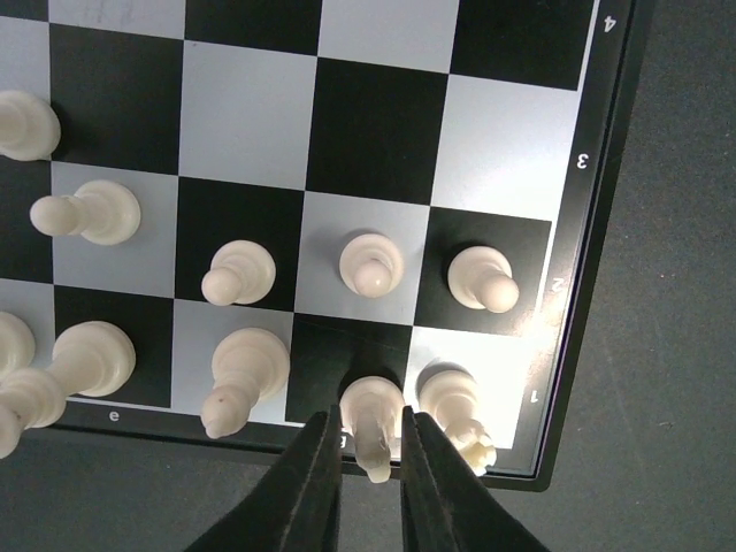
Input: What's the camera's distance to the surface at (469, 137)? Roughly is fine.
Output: About 110 mm.
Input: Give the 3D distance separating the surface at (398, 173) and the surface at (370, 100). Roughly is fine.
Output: That's roughly 18 mm.
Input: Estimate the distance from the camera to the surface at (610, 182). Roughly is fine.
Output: Maybe 113 mm.
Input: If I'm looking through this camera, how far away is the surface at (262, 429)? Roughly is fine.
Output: Around 125 mm.
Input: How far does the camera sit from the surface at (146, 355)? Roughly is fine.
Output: Approximately 121 mm.
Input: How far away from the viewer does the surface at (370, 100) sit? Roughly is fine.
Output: Estimated at 108 mm.
